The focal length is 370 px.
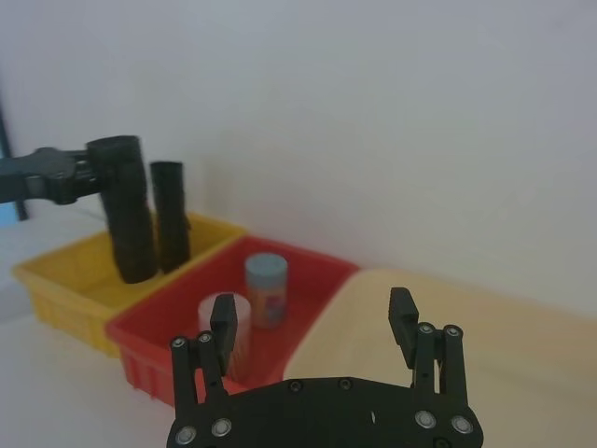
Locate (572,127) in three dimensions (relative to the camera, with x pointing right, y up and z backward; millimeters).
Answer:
(240, 85, -319)

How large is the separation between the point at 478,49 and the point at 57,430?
1.658 ft

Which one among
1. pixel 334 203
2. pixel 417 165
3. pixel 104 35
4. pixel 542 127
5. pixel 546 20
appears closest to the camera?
pixel 546 20

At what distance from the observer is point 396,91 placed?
0.39 metres

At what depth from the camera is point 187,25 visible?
0.49 m

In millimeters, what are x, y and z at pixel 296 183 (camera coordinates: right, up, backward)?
(-5, 53, -484)

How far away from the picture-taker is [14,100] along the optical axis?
741 millimetres

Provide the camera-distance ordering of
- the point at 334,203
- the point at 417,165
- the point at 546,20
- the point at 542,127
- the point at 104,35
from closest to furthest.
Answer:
the point at 546,20 → the point at 542,127 → the point at 417,165 → the point at 334,203 → the point at 104,35

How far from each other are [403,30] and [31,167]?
388 mm

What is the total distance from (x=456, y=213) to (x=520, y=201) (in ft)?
0.21

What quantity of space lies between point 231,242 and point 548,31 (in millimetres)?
406

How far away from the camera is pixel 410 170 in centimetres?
41.1

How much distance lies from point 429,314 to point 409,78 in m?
0.26

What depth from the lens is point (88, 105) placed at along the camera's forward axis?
632 mm

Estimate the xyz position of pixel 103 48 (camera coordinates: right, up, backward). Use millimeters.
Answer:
(-312, 279, -575)

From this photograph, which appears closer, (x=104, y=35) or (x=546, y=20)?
(x=546, y=20)

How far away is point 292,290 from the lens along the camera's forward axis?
50.5 cm

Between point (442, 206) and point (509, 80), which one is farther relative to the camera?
point (442, 206)

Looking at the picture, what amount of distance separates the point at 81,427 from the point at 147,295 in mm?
125

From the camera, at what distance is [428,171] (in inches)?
15.86

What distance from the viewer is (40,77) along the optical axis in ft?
2.22

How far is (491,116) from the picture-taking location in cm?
35.1

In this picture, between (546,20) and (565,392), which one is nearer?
(546,20)
